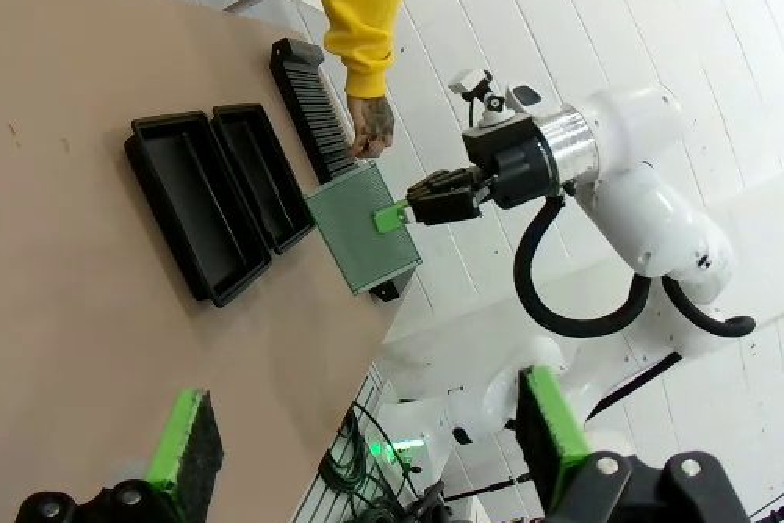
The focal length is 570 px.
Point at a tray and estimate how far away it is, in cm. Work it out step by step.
Pixel: (199, 205)
Endpoints: (158, 118), (239, 291)
Span in the image = sqrt((239 - 158)**2 + (291 - 118)**2) = 191 px
Actual span ~ 18.8 cm
Distance from the camera = focal length * actual span / span in the image = 570 * 18.8 / 191 = 56.1 cm
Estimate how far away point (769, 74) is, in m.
1.680
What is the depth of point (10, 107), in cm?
36.7
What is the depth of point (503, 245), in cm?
213.9
